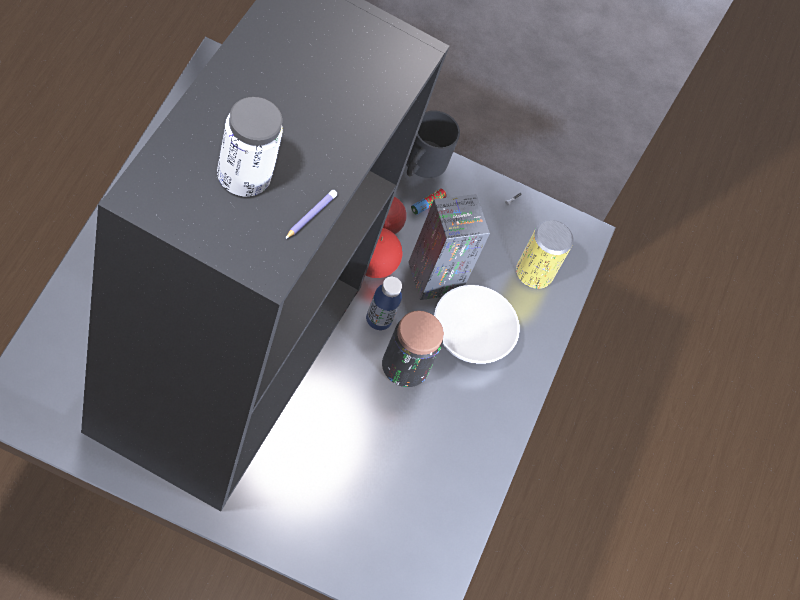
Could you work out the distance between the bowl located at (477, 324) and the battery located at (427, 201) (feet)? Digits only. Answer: 0.8
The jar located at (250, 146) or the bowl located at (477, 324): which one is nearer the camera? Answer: jar
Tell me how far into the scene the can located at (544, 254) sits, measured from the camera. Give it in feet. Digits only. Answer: 8.6
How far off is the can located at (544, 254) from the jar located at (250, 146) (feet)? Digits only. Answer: 2.9
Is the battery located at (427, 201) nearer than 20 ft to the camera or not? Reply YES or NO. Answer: YES
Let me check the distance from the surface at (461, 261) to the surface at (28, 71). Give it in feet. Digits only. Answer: 5.0
